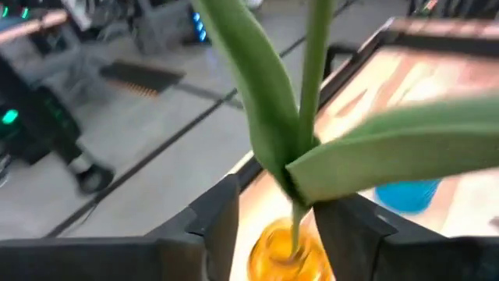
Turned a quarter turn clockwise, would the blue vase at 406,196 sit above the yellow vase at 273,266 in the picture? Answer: no
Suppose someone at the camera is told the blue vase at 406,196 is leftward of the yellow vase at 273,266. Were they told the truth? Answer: no
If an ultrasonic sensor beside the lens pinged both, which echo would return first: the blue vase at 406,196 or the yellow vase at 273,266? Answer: the yellow vase
